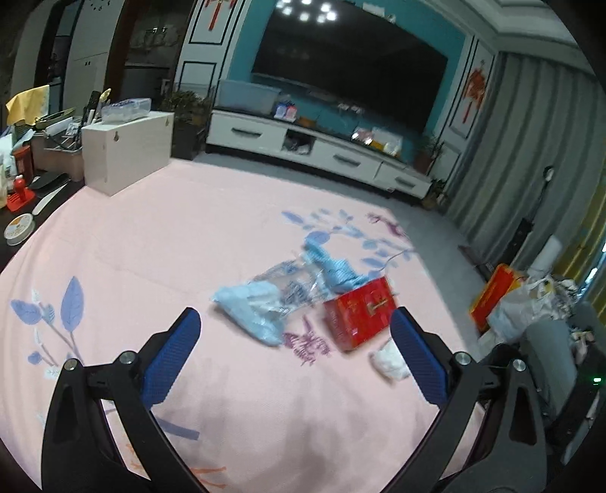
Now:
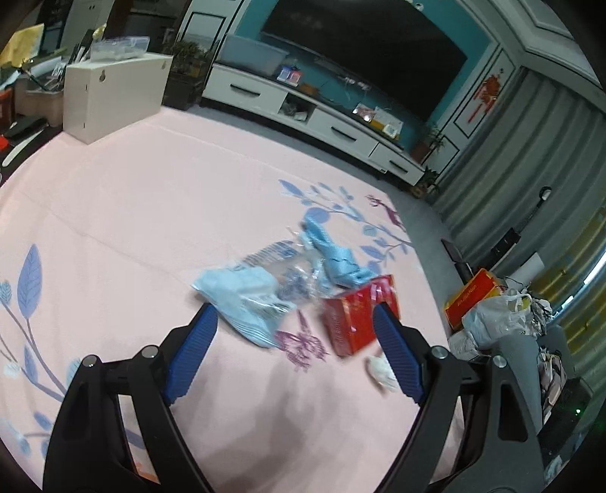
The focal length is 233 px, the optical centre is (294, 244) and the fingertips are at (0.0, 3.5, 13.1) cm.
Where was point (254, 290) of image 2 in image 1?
[261, 298]
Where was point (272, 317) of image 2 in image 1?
[278, 319]
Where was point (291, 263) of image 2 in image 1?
[293, 276]
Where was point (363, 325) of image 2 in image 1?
[360, 322]
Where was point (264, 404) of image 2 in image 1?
[273, 395]
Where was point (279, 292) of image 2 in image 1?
[283, 299]
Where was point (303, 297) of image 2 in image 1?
[307, 305]
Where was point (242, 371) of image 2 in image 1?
[253, 367]
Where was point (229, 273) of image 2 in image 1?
[240, 287]
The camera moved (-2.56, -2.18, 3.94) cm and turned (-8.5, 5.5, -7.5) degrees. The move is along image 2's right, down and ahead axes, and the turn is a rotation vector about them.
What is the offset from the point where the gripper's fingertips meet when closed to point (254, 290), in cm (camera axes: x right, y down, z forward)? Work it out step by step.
Same point in image 1: (261, 298)
Lens distortion: small
With the camera's turn undone = (261, 298) rotated by (8.5, -5.5, 7.5) degrees = (234, 257)
Shift in y = 257 - 290 = -33 px
Pixels from centre = 257 - 244 = 13 px
Depth = (focal length · move down - pixels from centre · move ahead) / shift = (233 · (-2.18) - 13 · 3.94) / (-33) = (-507.94 - 51.22) / (-33) = -559.16 / (-33) = 16.9 cm
Right of the camera = (x - centre x) · depth / focal length = (254 - 294) · 16.9 / 233 = -2.9 cm
Down from the camera = (y - centre y) · depth / focal length = (290 - 244) · 16.9 / 233 = 3.3 cm
Offset = (right, down, depth) - fingertips = (-2.9, 3.3, 16.9) - (0.0, 3.5, 13.1) = (-2.9, -0.2, 3.8) cm
Between the fingers? no
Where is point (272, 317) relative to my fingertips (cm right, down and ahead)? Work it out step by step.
Same point in image 1: (278, 319)
Lens distortion: small
With the camera's turn undone = (278, 319) rotated by (8.5, -5.5, 7.5) degrees = (249, 279)
Shift in y = 279 - 317 = -38 px
Pixels from centre = 279 - 244 = 35 px
Depth = (focal length · move down - pixels from centre · move ahead) / shift = (233 · (-2.18) - 35 · 3.94) / (-38) = (-507.94 - 137.9) / (-38) = -645.84 / (-38) = 17.0 cm
Right of the camera ≈ -1.7 cm
Down from the camera ≈ 5.6 cm
Offset = (right, down, depth) - fingertips = (-1.7, 5.6, 17.0) - (0.0, 3.5, 13.1) = (-1.7, 2.1, 3.9) cm
Between the fingers? no
